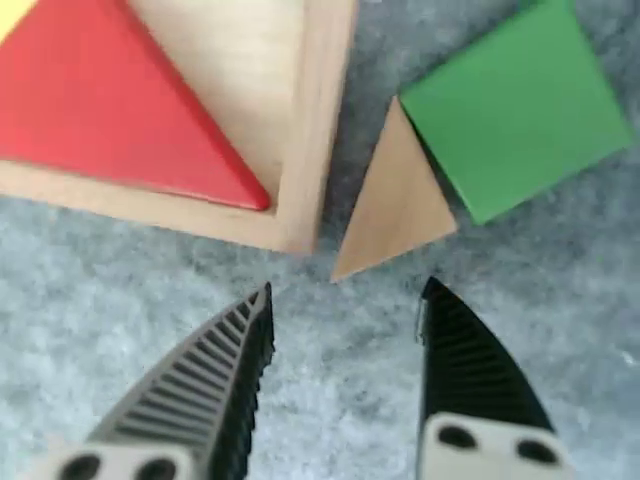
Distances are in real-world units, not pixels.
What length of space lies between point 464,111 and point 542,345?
0.074 metres

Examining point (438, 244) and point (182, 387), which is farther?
point (438, 244)

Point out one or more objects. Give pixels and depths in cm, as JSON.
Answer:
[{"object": "tan triangle", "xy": [392, 204], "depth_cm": 11.4}, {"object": "green square", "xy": [516, 106], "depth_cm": 9.9}]

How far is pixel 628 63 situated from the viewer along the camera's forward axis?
100 mm

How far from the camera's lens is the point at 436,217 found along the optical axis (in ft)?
0.376

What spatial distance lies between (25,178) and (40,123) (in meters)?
0.016

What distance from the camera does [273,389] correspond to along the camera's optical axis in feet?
0.490

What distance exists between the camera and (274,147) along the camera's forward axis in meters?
0.121

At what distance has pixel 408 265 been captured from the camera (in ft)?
0.415

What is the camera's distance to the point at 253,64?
0.375 feet

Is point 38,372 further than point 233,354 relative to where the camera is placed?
Yes

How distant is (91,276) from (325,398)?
0.084 meters

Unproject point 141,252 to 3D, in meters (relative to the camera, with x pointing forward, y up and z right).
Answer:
(0.138, -0.004, -0.051)

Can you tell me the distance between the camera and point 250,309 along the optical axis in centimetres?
11.4

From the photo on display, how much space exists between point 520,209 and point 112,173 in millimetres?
107

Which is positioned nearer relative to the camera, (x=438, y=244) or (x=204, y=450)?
(x=204, y=450)

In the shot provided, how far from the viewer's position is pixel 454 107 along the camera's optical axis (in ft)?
0.332

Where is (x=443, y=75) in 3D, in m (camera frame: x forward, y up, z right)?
(0.099, 0.035, 0.029)
